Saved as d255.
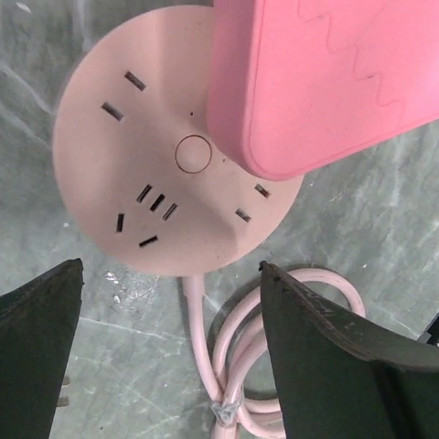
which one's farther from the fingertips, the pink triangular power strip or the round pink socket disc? The pink triangular power strip.
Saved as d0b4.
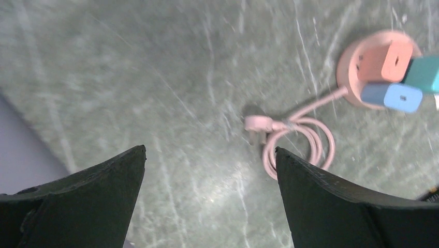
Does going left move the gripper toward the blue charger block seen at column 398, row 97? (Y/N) N.
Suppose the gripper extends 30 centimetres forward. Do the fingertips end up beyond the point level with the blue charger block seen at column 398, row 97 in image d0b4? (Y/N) Y.
